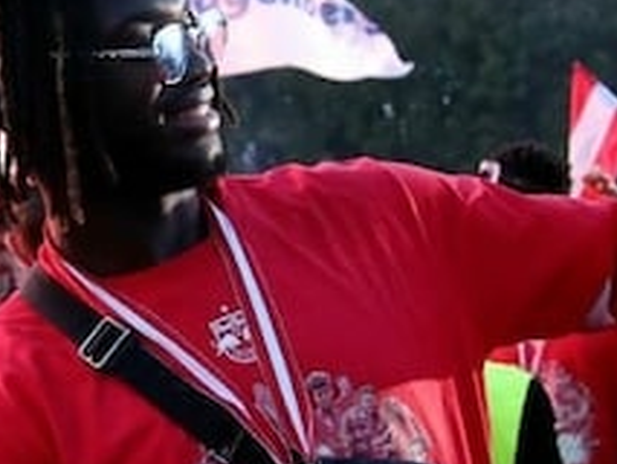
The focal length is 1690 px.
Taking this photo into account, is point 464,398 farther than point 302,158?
No

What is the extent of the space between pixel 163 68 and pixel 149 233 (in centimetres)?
21

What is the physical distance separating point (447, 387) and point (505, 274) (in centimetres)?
19

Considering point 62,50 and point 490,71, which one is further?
point 490,71

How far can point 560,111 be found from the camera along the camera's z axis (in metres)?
40.5

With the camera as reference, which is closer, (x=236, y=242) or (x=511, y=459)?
(x=236, y=242)

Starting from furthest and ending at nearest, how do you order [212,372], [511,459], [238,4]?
1. [238,4]
2. [511,459]
3. [212,372]

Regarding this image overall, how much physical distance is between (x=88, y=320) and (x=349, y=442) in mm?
354

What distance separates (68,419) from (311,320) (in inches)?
12.6

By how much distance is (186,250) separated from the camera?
2173 millimetres

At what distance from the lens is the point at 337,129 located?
41.6 m

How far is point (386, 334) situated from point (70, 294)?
1.30ft

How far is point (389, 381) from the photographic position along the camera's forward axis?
2.06 metres

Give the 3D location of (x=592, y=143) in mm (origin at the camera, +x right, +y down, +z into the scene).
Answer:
(1337, -415, 8037)

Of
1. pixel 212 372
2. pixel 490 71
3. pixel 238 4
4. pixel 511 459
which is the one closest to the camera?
pixel 212 372

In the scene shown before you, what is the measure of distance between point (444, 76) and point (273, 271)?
39613mm

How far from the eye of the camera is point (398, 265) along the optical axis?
85.7 inches

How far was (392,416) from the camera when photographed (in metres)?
2.04

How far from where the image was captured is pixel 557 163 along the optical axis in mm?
5030

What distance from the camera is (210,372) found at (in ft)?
6.62

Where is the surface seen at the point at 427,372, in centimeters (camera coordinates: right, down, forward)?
(15, 18, 211)

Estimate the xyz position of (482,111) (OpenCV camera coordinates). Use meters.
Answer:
(4.17, -2.89, 40.92)

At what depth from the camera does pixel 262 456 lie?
1.95 meters
